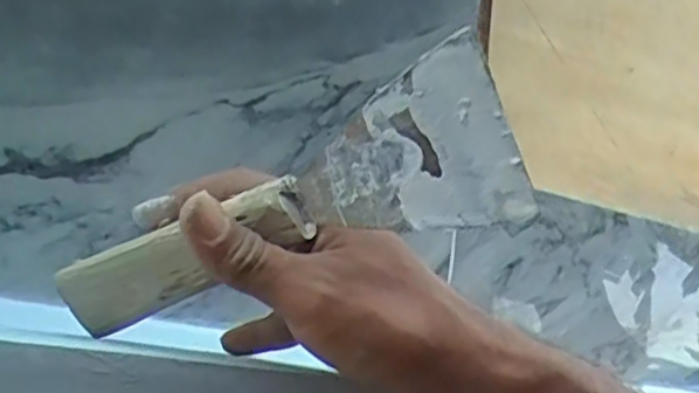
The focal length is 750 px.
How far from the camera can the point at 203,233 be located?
10.86 inches

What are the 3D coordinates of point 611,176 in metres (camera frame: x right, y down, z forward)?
(0.325, -0.025, 0.933)

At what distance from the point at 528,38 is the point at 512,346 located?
632mm

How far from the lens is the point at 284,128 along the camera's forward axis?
617 millimetres

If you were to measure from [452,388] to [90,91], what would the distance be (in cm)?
35.7

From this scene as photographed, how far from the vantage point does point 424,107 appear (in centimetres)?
28.0

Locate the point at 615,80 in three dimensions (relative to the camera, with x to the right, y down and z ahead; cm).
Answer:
(33.0, -14.4, 93.5)

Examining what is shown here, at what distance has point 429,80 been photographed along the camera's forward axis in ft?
0.916

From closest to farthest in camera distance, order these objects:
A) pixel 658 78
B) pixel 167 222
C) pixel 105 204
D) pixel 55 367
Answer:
1. pixel 55 367
2. pixel 167 222
3. pixel 105 204
4. pixel 658 78

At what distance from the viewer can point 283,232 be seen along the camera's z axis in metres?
0.295

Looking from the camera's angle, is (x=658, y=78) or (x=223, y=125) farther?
(x=658, y=78)

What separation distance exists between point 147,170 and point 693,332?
597 millimetres

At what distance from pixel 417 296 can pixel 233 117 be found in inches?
13.78

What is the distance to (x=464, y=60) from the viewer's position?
0.897ft

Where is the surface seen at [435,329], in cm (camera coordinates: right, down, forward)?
(3.3, 5.0, 28.6)

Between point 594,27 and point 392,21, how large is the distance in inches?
14.74

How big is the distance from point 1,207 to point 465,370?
1.148 feet

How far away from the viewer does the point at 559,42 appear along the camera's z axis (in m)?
0.894

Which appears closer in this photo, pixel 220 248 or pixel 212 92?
pixel 220 248

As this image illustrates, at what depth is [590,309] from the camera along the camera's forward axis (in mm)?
746

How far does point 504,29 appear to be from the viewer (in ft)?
2.760

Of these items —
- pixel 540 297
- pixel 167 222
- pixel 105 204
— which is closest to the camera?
pixel 167 222

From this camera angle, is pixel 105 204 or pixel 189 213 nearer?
pixel 189 213
